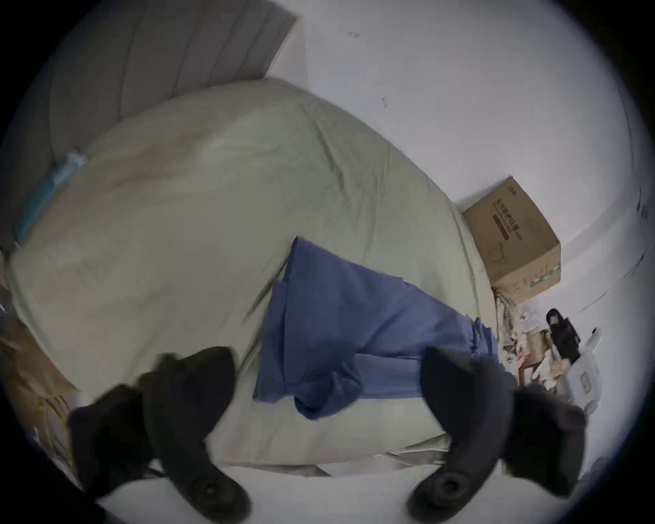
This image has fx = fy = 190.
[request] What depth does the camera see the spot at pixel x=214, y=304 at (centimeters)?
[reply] 14.7 cm
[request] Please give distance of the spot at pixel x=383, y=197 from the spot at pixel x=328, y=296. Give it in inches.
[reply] 13.0 in
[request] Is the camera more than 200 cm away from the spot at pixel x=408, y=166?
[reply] no
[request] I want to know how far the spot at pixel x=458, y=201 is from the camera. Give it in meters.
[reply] 1.106 m
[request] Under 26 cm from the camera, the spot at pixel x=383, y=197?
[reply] no
